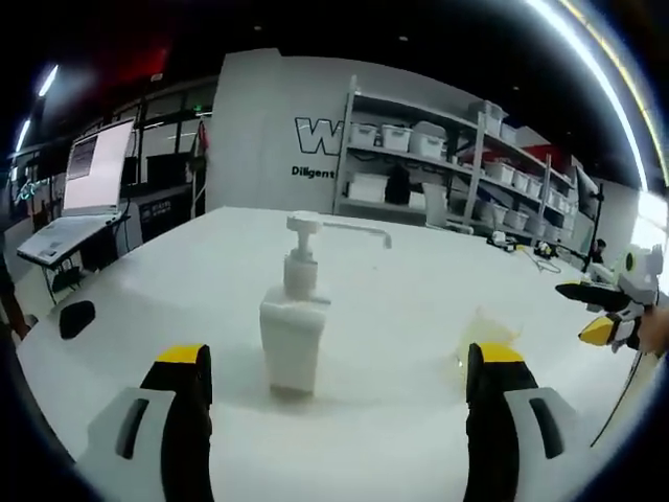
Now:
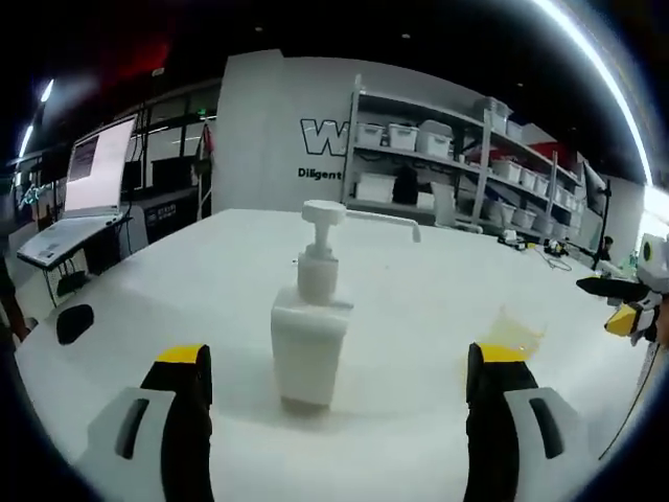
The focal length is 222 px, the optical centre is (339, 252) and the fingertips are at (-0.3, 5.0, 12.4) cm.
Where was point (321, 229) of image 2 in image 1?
[302, 236]
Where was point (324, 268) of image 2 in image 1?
[305, 269]
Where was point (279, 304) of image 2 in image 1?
[267, 301]
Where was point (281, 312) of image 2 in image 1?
[269, 307]
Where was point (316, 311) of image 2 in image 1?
[299, 306]
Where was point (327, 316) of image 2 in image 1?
[308, 311]
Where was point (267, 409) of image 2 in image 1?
[258, 396]
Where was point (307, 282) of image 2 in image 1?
[292, 282]
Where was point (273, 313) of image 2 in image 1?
[261, 308]
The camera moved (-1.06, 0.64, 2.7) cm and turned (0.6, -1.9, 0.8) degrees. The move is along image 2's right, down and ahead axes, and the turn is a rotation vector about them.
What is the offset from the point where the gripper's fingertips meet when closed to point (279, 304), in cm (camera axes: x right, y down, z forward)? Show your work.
Same point in image 1: (267, 301)
Lens distortion: small
Corrected for the turn = (267, 301) rotated by (-0.6, 1.9, -0.8) degrees = (276, 304)
Disparity in x = 276 - 279 = -3 px, too small to triangulate
Depth by eye ~ 16.2 cm
Right of the camera ~ -4.6 cm
Down from the camera ~ 4.0 cm
From the fingertips = (right, down, depth) - fingertips = (-4.6, 4.0, 16.2) - (-0.3, 5.0, 12.4) = (-4.3, -1.0, 3.8) cm
Is that point where the fingertips would close? no
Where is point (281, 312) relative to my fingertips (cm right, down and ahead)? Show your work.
Same point in image 1: (269, 307)
Lens distortion: small
Corrected for the turn = (269, 307) rotated by (-0.6, 1.9, -0.8) degrees = (278, 310)
Disparity in x = 278 - 281 = -3 px, too small to triangulate
Depth by eye ~ 15.7 cm
Right of the camera ~ -4.3 cm
Down from the camera ~ 4.5 cm
From the fingertips = (right, down, depth) - fingertips = (-4.3, 4.5, 15.7) - (-0.3, 5.0, 12.4) = (-4.0, -0.5, 3.3) cm
Is that point where the fingertips would close? no
